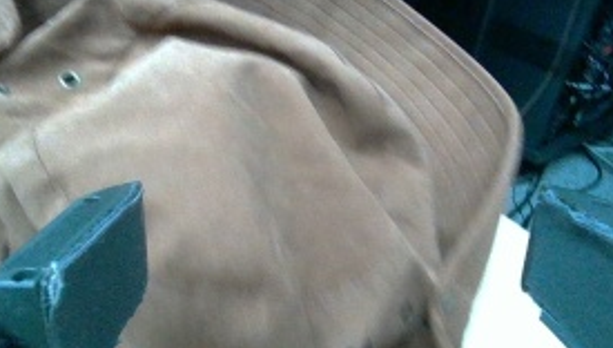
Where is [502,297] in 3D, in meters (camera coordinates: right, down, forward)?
(0.177, 0.112, 0.442)

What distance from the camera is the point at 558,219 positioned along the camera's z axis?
0.084m

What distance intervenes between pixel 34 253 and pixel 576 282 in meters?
0.085

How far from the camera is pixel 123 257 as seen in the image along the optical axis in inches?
3.24

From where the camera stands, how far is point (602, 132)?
1.891 metres

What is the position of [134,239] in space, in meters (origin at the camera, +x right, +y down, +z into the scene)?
(-0.031, 0.012, 0.087)

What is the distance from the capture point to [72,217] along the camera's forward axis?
7.8 centimetres

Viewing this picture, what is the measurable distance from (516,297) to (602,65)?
5.257ft

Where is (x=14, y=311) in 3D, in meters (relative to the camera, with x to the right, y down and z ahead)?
(-0.038, 0.018, 0.060)

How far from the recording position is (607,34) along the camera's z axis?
1708 mm

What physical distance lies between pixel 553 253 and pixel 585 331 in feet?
0.044

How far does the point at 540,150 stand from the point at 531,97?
33.2 centimetres

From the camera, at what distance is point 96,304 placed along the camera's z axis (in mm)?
73

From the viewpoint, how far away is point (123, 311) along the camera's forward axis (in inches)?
3.30

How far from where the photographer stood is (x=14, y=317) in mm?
61

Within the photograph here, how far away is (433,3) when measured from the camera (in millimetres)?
1465
